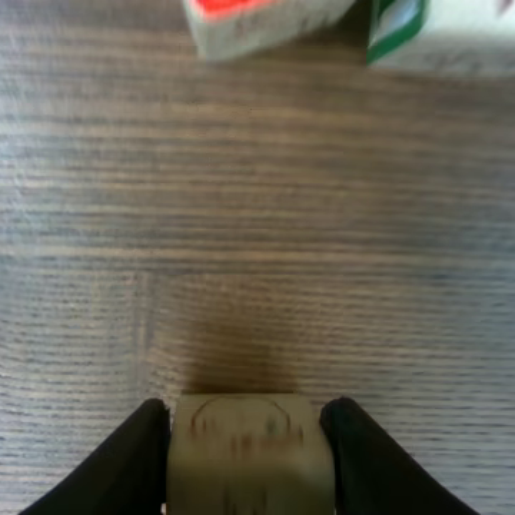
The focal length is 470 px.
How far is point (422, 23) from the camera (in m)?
0.069
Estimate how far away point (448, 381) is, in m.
0.113
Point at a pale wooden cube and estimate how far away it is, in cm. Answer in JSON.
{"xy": [249, 465], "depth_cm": 7.9}
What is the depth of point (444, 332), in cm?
11.0
